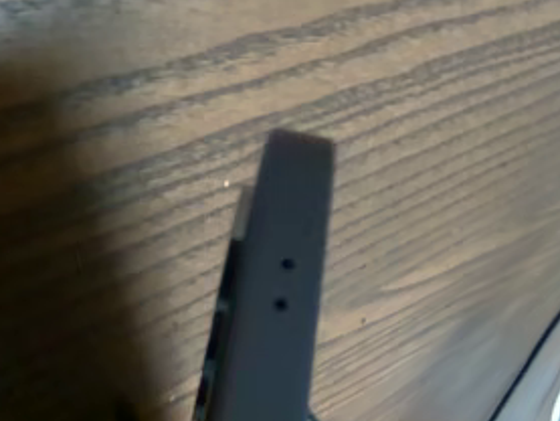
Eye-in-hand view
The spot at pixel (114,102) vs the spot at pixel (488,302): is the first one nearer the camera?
Yep.

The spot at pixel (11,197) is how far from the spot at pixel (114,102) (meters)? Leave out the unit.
0.022

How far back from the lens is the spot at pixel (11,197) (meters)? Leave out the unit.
0.097

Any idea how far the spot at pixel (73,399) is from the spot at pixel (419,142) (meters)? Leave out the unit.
0.119

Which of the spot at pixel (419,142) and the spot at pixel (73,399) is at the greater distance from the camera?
spot at pixel (419,142)

